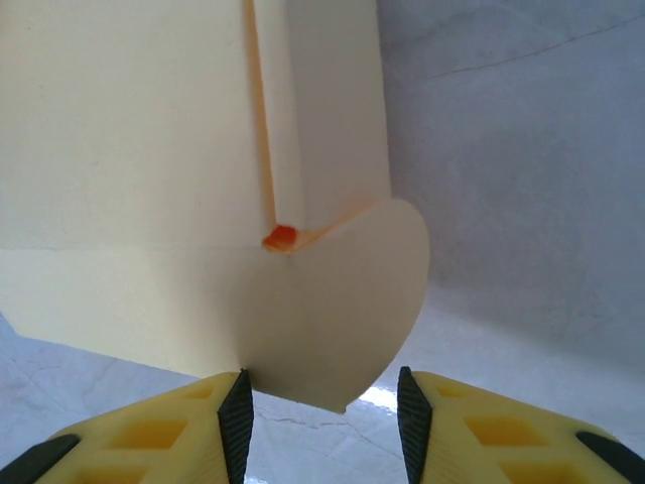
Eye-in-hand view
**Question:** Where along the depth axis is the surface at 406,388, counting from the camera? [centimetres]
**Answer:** 8.3

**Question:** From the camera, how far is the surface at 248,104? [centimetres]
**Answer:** 7.5

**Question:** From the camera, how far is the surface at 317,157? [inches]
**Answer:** 3.2

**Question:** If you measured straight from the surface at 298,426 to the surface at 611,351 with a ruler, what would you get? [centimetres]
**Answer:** 9.9

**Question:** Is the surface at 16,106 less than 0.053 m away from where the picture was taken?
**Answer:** No.

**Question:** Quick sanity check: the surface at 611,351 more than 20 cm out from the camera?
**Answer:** No.

